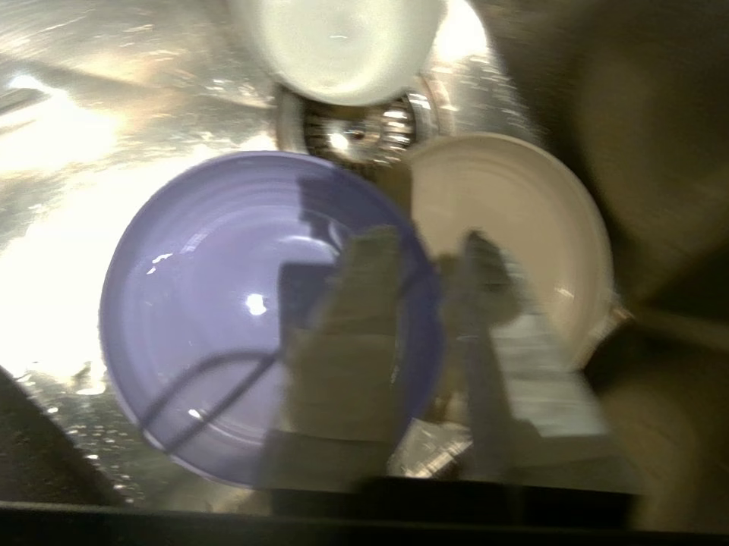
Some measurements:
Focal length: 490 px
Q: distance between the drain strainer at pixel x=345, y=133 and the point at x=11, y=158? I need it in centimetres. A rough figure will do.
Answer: around 19 centimeters
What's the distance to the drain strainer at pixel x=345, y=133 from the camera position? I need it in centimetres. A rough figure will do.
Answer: around 31 centimeters
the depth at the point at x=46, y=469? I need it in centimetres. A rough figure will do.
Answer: around 28 centimeters
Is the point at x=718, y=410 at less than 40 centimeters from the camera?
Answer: yes
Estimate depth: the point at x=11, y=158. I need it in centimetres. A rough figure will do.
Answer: around 28 centimeters
